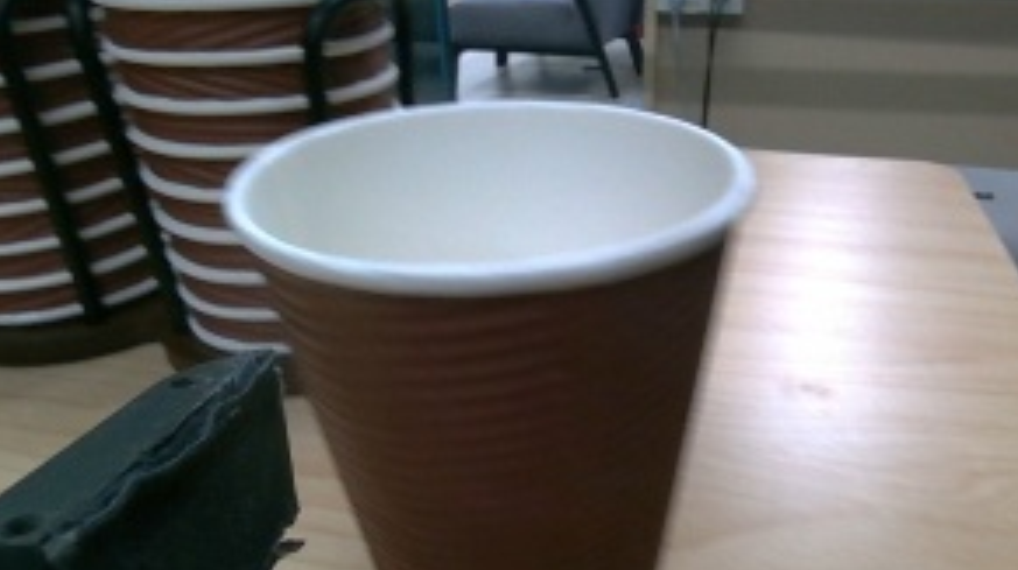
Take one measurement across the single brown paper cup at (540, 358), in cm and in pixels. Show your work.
Real span ≈ 7.1 cm
Edge pixels: (331, 446), (718, 284)
Apparent span = √((718 − 331)² + (446 − 284)²) = 420 px
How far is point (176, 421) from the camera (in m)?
0.070
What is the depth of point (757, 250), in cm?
37.0
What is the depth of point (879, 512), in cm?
21.3
